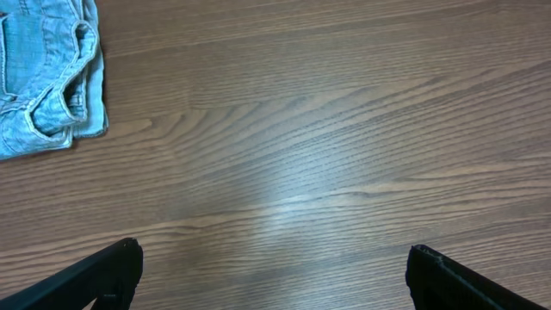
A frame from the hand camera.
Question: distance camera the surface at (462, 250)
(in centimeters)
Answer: approx. 31.9 cm

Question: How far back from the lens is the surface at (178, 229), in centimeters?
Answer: approx. 30.8 cm

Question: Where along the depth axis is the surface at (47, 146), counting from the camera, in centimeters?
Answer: approx. 28.8 cm

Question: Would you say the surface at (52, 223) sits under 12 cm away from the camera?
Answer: nope

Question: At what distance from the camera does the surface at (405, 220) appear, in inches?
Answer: approx. 12.7 in

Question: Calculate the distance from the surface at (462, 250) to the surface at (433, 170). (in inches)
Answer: approx. 3.8 in

